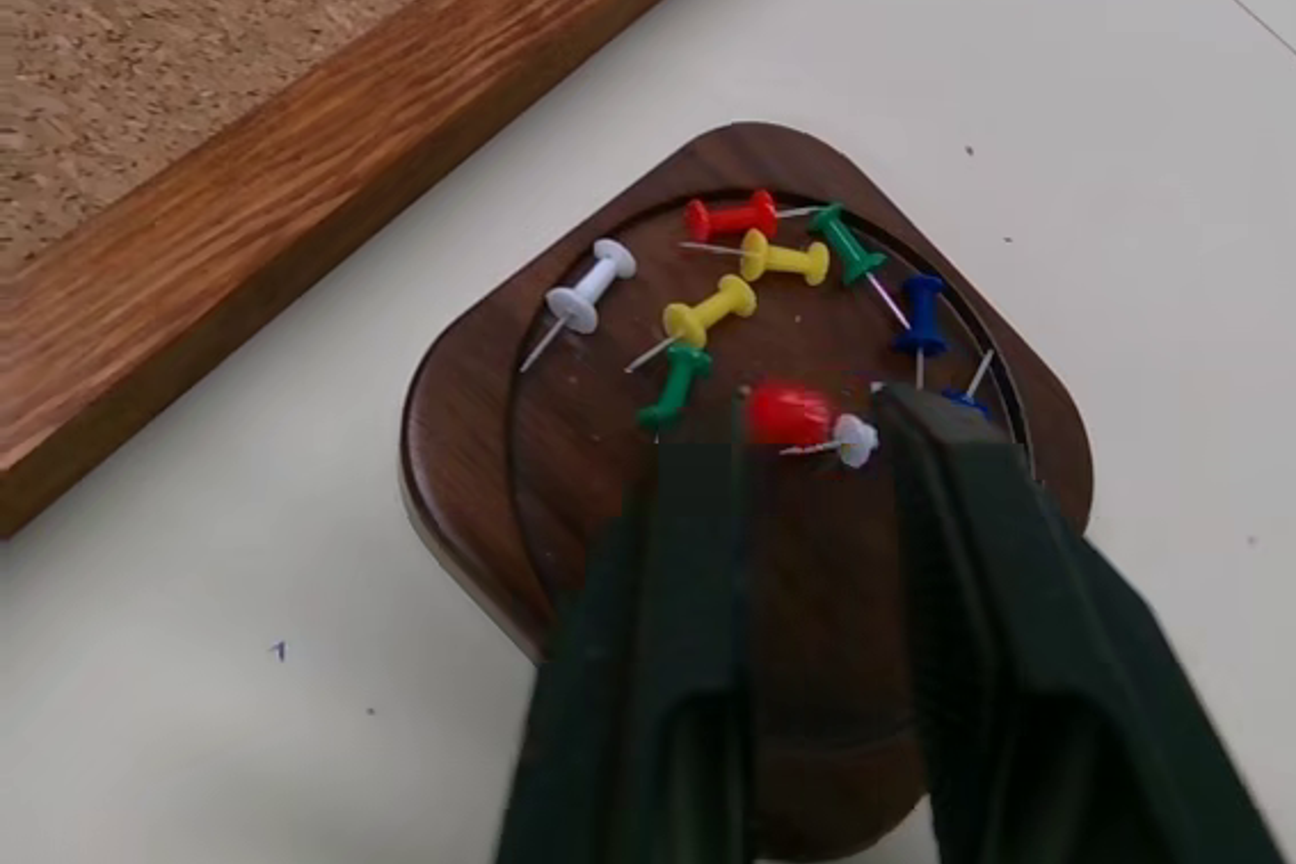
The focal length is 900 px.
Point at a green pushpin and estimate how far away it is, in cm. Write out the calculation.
Position in the image: (689, 362)
Endpoints: (657, 427), (693, 348)
Apparent span = √((693 − 657)² + (427 − 348)²) = 87 px
Actual span ≈ 1.3 cm
Depth = focal length × actual span / apparent span = 900 × 1.3 / 87 = 13.4 cm
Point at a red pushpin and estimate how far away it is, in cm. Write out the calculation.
Position in the image: (789, 414)
Endpoints: (748, 414), (833, 414)
Apparent span = 833 − 748 = 85 px
Actual span ≈ 1.3 cm
Depth = focal length × actual span / apparent span = 900 × 1.3 / 85 = 13.8 cm
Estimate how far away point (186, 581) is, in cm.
11.1
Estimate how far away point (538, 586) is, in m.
0.115
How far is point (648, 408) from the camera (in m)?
0.129
